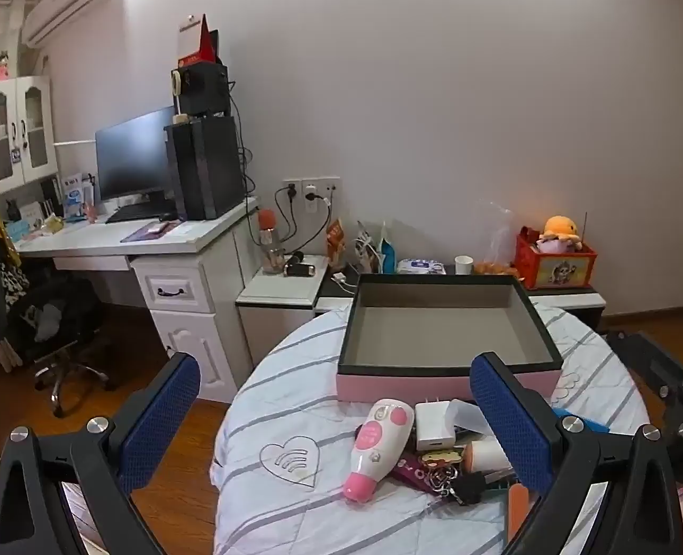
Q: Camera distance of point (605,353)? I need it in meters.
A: approx. 0.374 m
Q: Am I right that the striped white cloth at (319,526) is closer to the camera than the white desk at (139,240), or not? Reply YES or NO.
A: YES
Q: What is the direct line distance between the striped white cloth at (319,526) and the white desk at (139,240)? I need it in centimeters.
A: approx. 104.3 cm
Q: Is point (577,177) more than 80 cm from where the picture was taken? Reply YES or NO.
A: YES
